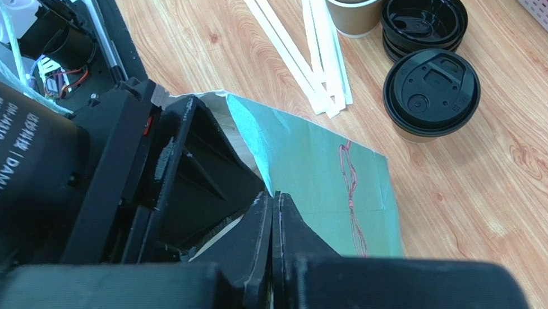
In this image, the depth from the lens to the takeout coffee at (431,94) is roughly 34.2 centimeters.
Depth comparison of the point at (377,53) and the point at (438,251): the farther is the point at (377,53).
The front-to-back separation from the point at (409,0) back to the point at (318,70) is 6.5 centimeters.
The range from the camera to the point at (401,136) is 44.1 centimeters.
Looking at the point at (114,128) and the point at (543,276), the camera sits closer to the point at (114,128).
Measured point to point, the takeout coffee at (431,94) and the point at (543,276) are 23.1 centimeters apart.
